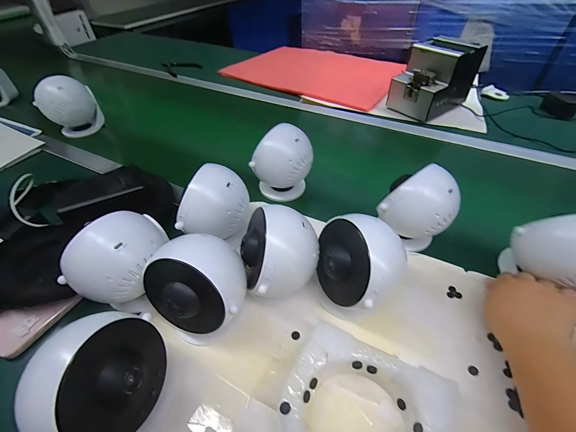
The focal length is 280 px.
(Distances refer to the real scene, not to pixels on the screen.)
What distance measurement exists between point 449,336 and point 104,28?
2196 mm

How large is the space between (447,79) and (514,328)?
0.593 m

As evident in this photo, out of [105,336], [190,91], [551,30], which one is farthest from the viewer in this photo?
[190,91]

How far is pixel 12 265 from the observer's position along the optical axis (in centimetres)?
38.6

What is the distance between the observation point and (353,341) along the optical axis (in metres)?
0.298

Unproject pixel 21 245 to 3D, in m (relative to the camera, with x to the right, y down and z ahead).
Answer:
(-0.377, 0.042, 0.396)

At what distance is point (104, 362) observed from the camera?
0.229 m

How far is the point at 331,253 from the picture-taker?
314mm

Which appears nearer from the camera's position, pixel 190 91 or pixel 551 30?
pixel 551 30

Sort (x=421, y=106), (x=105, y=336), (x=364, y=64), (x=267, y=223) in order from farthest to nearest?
(x=364, y=64), (x=421, y=106), (x=267, y=223), (x=105, y=336)

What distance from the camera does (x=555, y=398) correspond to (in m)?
0.236

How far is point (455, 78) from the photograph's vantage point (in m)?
0.660

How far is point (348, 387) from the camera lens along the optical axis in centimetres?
30.0

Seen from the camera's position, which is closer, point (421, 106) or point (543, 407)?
point (543, 407)

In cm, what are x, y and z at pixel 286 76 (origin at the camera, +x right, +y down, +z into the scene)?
(-0.5, -56.8, 114.4)

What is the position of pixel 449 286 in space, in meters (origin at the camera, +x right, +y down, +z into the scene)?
(0.220, 0.096, 0.382)

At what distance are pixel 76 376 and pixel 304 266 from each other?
0.214m

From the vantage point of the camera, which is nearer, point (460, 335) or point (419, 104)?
point (460, 335)

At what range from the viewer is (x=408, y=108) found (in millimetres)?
719

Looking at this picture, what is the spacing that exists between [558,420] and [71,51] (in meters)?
1.637

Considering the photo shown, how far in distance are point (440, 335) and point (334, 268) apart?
16.4 cm

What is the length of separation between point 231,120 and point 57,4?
1.175 metres

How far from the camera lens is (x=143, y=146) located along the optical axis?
1.682 metres
